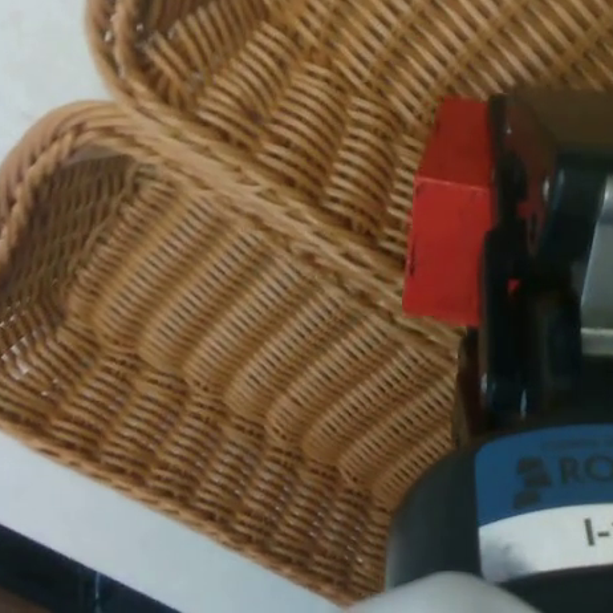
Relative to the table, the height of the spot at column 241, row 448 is 0.021 m.
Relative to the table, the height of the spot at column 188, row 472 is 0.044 m.
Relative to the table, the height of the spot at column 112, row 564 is 0.000 m.
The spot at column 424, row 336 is 0.060 m above the table.
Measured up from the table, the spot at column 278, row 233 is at 0.059 m.
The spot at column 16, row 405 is 0.054 m above the table.
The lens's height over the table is 0.280 m.
